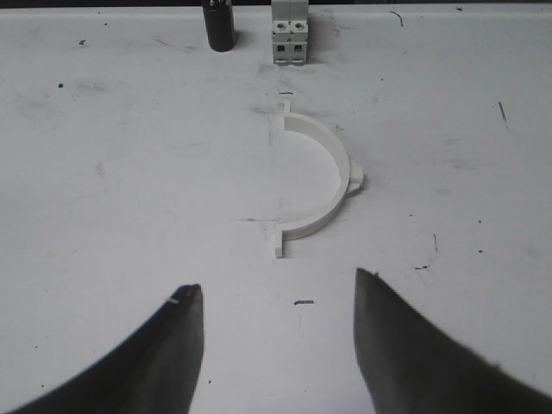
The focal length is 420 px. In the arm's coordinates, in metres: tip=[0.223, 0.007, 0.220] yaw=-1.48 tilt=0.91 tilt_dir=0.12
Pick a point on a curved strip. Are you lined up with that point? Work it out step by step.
Curved strip: at (288, 230)
Where the gripper would land if lowered straight down: (295, 403)
Gap right in the picture ~ -0.002 m
Gap up in the picture ~ 0.124 m
Picture right, in the arm's axes = (cos(yaw), sin(yaw)) = (cos(-1.48), sin(-1.48)) = (0.091, -0.996)
Picture up, in the arm's axes = (-sin(yaw), cos(yaw)) = (0.996, 0.091)
Move = gap right * picture right + gap up * picture up = -0.002 * (0.091, -0.996) + 0.124 * (0.996, 0.091) = (0.123, 0.013) m
Target = tip + move = (0.223, 0.007) + (0.123, 0.013) = (0.346, 0.020) m
Length of the move = sqrt(0.123**2 + 0.013**2) = 0.124 m
Lined up (within 0.02 m)? 0.124 >= 0.02, so no
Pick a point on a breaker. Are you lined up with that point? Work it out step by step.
Breaker: at (294, 17)
Where the gripper would land if lowered straight down: (295, 403)
Gap right in the picture ~ 0.011 m
Gap up in the picture ~ 0.335 m
Picture right, in the arm's axes = (cos(yaw), sin(yaw)) = (cos(-1.48), sin(-1.48)) = (0.091, -0.996)
Picture up, in the arm's axes = (-sin(yaw), cos(yaw)) = (0.996, 0.091)
Move = gap right * picture right + gap up * picture up = 0.011 * (0.091, -0.996) + 0.335 * (0.996, 0.091) = (0.335, 0.020) m
Target = tip + move = (0.223, 0.007) + (0.335, 0.020) = (0.558, 0.027) m
Length of the move = sqrt(0.335**2 + 0.020**2) = 0.336 m
Lined up (within 0.02 m)? 0.336 >= 0.02, so no
